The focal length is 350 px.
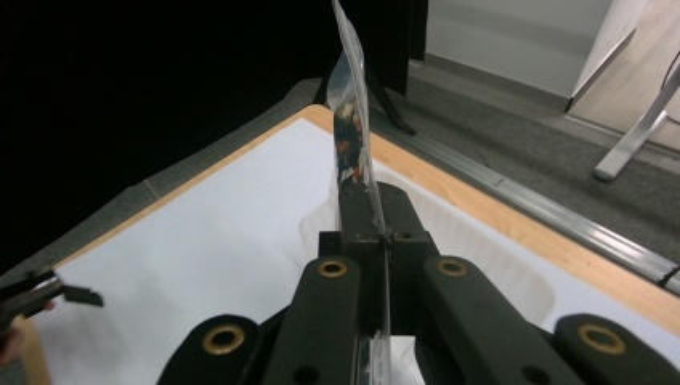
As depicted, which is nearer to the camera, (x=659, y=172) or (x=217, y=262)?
(x=217, y=262)

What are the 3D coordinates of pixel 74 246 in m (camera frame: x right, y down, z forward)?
(-1.026, 0.205, 1.341)

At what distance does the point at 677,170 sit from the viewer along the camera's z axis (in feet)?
4.237

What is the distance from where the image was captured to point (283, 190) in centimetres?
54.7

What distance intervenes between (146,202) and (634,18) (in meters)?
2.408

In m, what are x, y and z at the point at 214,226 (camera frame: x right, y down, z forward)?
(-0.184, 0.050, 0.514)

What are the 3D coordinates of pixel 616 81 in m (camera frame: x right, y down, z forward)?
(1.349, -0.546, 1.675)

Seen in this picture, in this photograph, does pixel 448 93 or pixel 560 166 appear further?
pixel 448 93

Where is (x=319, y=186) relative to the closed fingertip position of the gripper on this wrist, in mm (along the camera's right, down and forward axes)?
(-38, -18, 431)

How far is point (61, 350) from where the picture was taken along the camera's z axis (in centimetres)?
41.6

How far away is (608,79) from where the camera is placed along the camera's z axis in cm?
169.4

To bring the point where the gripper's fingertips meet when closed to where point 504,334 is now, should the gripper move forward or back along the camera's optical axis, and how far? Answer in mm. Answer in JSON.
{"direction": "back", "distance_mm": 59}

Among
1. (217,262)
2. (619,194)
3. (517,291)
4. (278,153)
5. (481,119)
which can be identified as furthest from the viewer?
(481,119)

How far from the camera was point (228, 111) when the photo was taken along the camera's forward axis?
5.155 ft

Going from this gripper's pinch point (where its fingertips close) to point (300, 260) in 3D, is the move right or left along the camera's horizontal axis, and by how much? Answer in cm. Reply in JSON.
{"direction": "left", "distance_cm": 5.9}

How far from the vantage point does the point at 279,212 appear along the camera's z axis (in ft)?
1.700

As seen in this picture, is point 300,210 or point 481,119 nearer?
point 300,210

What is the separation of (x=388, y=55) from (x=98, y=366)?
1.470m

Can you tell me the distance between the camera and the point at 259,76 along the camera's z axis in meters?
1.582

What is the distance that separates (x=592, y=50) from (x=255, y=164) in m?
1.500

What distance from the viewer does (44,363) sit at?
40.9 centimetres

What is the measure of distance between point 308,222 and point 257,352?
1.119 feet

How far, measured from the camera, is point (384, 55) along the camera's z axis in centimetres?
153.3

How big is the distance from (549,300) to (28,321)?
607mm

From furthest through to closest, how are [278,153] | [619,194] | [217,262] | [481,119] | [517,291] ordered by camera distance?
[481,119], [619,194], [278,153], [217,262], [517,291]

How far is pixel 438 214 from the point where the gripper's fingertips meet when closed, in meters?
0.301

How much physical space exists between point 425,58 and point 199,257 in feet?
6.015
